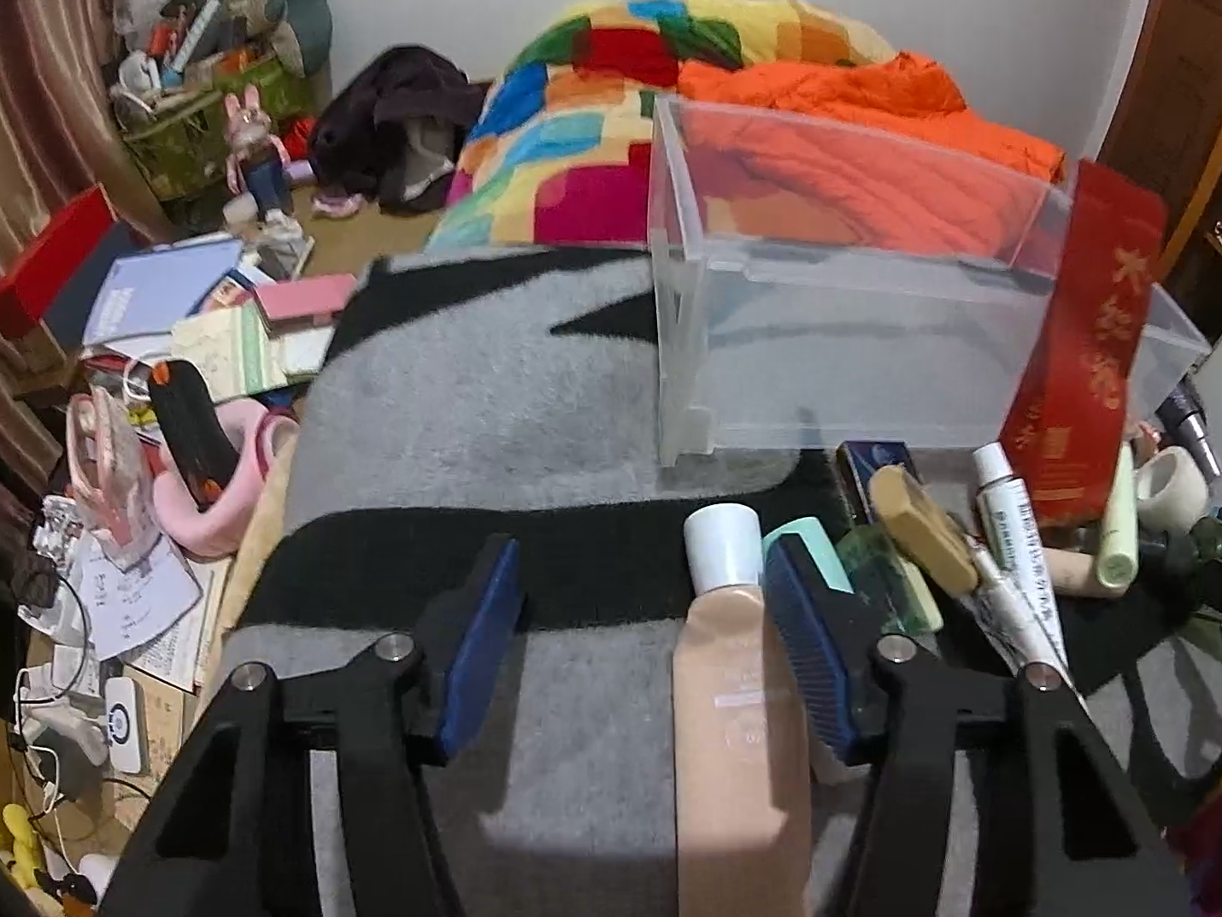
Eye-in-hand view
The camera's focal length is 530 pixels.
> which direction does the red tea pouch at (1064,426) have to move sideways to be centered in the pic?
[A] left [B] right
[A]
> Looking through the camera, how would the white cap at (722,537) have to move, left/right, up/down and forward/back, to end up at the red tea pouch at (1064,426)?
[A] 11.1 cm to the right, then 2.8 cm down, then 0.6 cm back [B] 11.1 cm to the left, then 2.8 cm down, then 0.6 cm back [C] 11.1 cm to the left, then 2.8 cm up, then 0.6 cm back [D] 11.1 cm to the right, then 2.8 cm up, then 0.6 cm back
[D]
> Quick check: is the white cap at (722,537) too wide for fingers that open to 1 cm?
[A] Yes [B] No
[A]
